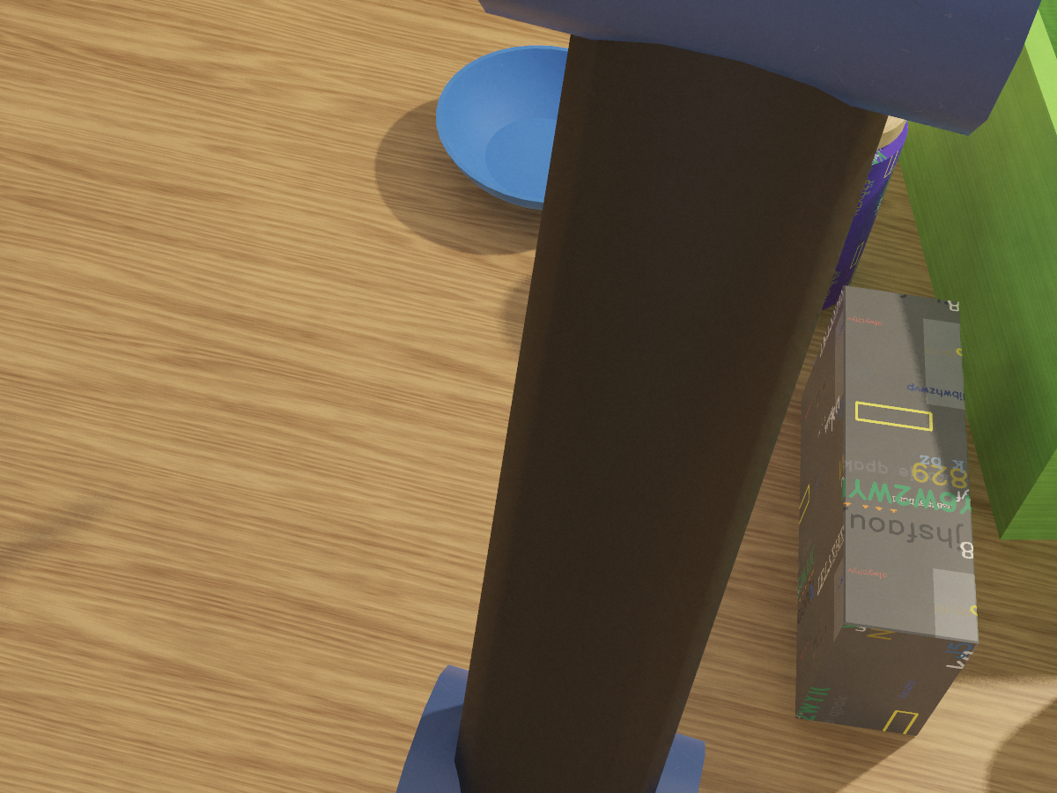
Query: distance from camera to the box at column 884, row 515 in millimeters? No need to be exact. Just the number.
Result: 694
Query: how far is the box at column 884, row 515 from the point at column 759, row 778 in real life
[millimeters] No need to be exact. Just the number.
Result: 135
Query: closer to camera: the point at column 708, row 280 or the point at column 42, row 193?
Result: point at column 708, row 280
